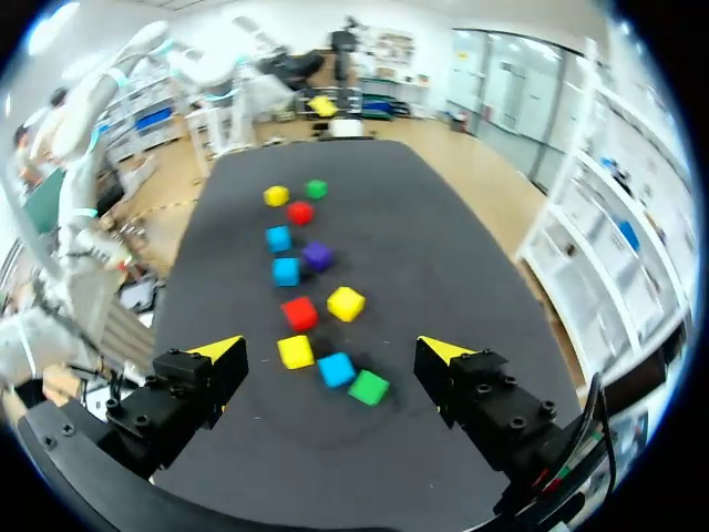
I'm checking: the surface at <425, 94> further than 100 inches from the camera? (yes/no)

Yes

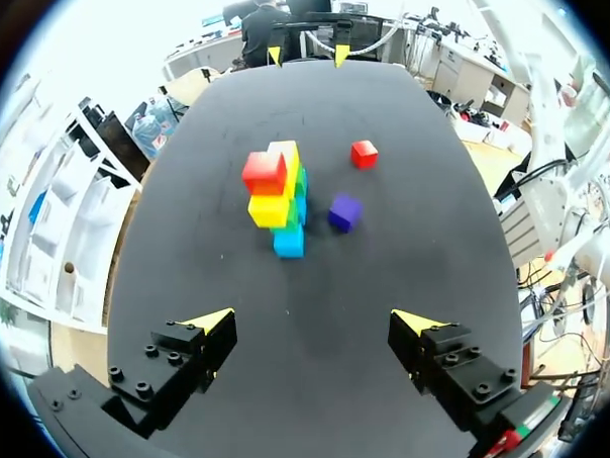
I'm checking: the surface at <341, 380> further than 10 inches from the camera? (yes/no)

No

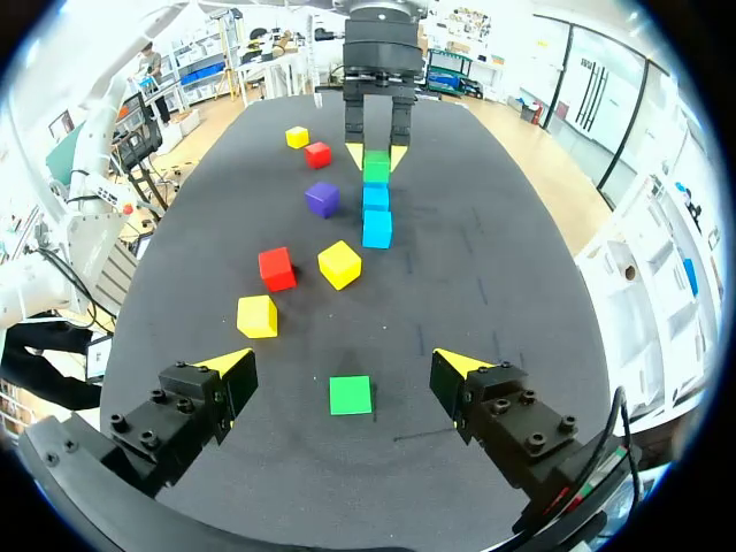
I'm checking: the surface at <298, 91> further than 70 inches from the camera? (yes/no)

Yes

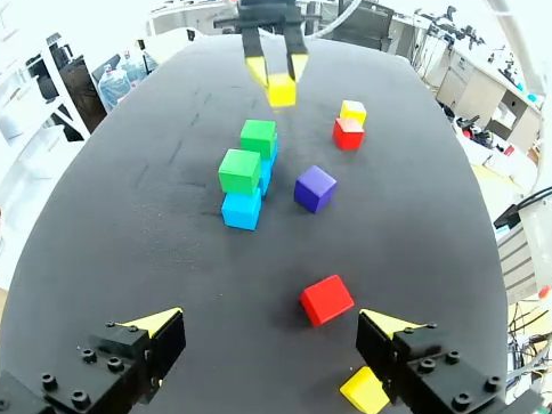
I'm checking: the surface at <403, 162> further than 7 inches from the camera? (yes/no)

Yes

